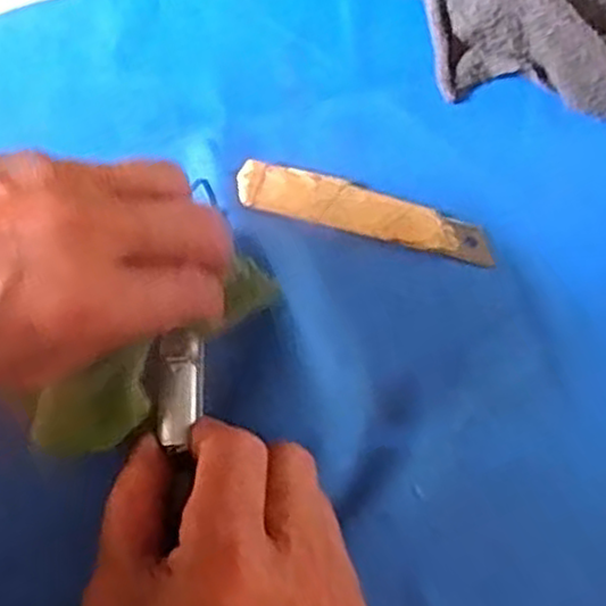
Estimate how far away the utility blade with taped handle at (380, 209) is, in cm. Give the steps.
Endpoints: (235, 179), (487, 241)
True size ≈ 11.5 cm
Size in pixels = √((487 - 235)² + (241 - 179)²) = 260 px
Focal length ≈ 790 px
Depth = focal length · true size / size in pixels = 790 · 11.5 / 260 = 34.9 cm
